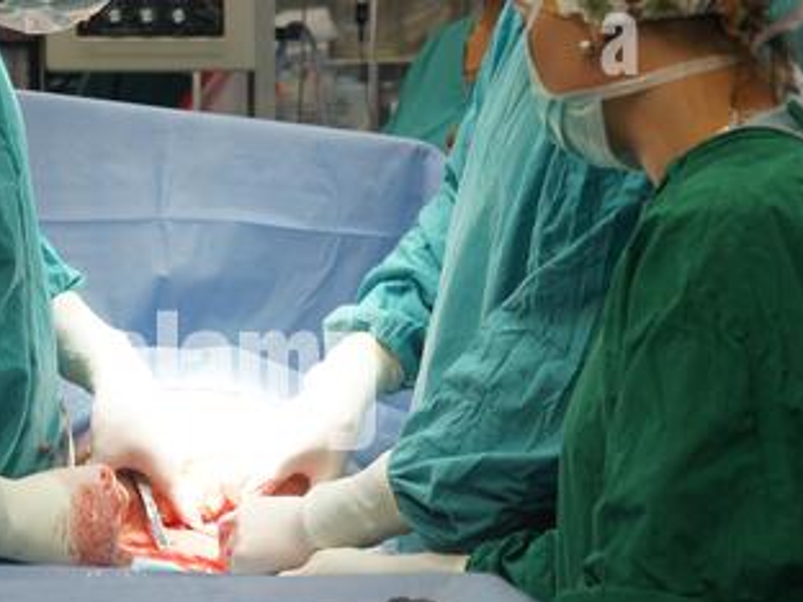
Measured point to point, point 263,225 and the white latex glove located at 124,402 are 0.43m apart.
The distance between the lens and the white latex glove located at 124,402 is 1.94m.
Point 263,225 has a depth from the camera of 2.32m.
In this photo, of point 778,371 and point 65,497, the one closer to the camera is point 778,371.
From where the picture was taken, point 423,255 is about 2.02m away.
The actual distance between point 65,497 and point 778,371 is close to 0.55m.
